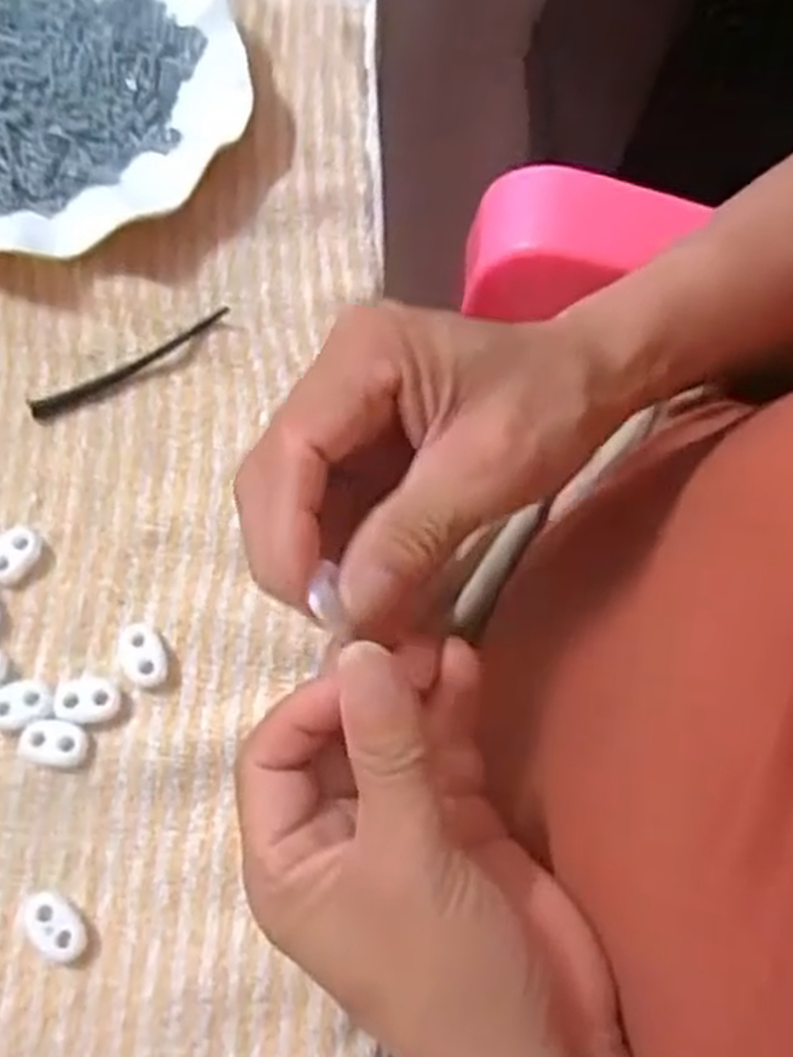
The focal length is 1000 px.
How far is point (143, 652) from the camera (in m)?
0.349
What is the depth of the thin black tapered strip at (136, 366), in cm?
39.2
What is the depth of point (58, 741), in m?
0.336
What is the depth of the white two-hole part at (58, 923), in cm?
31.8
